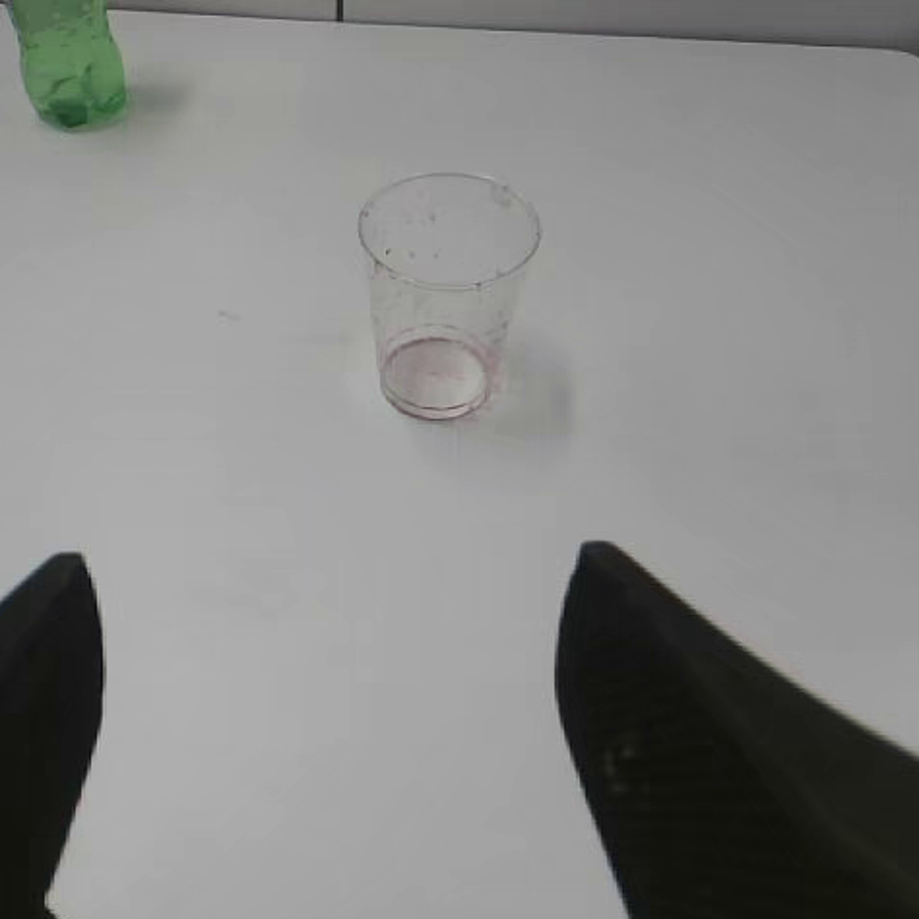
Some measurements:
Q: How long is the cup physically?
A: 10.5 cm.
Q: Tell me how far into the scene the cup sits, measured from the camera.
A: 41.8 cm from the camera.
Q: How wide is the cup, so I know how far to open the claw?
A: Around 5.9 cm across.
